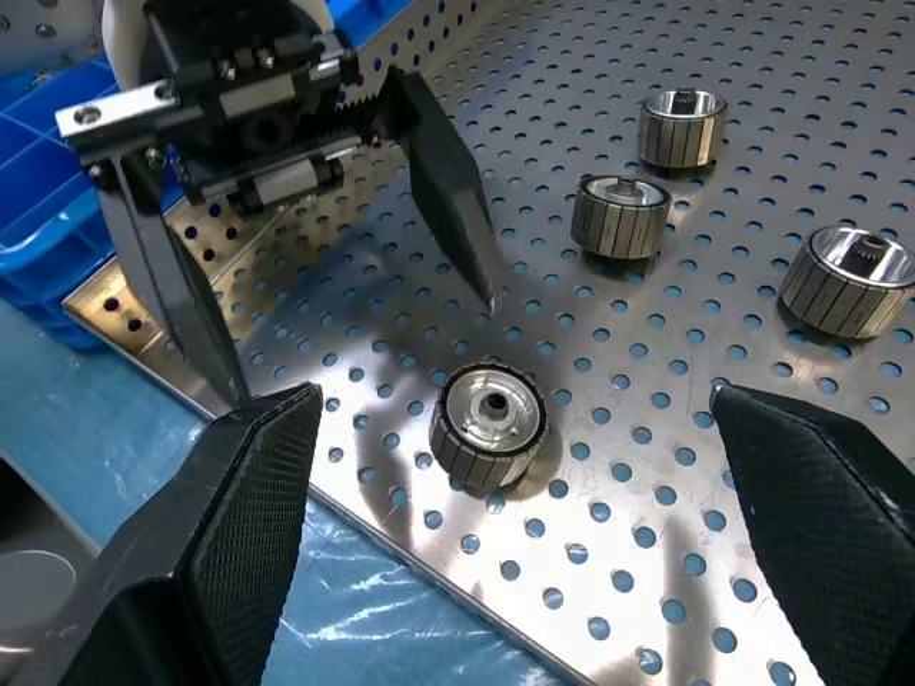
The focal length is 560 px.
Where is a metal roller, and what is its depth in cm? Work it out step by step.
Position in the image: (849, 279)
Endpoints: (823, 330), (875, 235)
Span in the image = sqrt((875 - 823)**2 + (330 - 235)**2) = 108 px
Physical span ~ 3.5 cm
Distance = focal length * physical span / span in the image = 560 * 3.5 / 108 = 18.1 cm
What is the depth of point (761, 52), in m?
0.29
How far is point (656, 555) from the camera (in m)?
0.16
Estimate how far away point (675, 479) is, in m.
0.17
